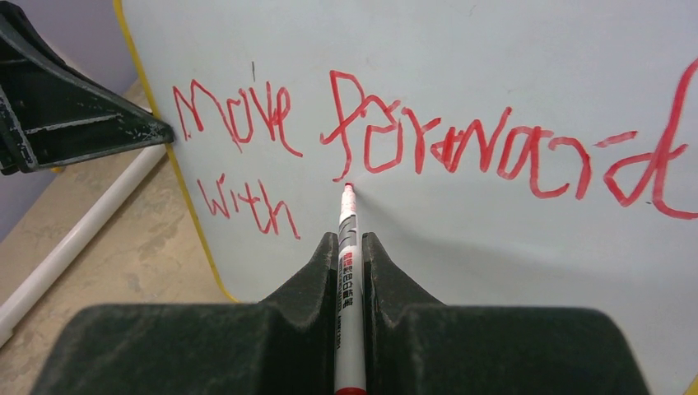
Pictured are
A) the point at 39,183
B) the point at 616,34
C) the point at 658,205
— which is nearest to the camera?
the point at 616,34

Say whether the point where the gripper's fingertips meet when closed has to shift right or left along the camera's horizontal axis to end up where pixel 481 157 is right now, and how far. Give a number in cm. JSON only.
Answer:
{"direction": "right", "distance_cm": 6.2}

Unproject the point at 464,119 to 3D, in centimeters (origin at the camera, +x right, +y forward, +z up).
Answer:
(5.0, 16.5, 3.8)

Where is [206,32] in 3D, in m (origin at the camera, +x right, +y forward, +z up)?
(-0.088, 0.207, 0.099)

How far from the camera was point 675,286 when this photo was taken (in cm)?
15.9

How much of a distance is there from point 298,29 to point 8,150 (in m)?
0.194

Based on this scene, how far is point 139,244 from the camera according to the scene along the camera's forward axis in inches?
17.94

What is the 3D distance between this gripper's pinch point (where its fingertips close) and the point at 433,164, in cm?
7.1

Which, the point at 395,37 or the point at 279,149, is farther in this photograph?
the point at 279,149

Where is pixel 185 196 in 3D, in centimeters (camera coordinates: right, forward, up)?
(-14.5, 30.2, 0.5)

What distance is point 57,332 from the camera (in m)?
0.416

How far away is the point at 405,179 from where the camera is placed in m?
0.196

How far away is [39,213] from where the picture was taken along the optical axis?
1.794 feet

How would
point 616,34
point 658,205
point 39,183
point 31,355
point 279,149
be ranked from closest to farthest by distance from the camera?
point 616,34, point 658,205, point 279,149, point 31,355, point 39,183

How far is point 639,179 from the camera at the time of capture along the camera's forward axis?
0.145 meters

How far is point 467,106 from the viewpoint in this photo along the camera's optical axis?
0.531ft

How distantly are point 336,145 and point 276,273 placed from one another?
140 millimetres

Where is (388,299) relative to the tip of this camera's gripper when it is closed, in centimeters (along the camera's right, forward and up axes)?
(0.9, -6.8, 0.4)

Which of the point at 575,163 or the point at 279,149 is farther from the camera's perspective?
the point at 279,149

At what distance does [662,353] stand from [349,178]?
0.607 ft

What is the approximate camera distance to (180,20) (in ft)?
0.691

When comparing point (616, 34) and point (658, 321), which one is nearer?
point (616, 34)

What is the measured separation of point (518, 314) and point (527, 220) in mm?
157

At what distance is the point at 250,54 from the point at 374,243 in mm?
140

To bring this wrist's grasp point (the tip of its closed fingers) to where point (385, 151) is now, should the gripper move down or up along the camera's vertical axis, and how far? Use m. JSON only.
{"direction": "up", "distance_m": 0.053}

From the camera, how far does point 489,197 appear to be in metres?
0.178

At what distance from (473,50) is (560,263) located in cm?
11.3
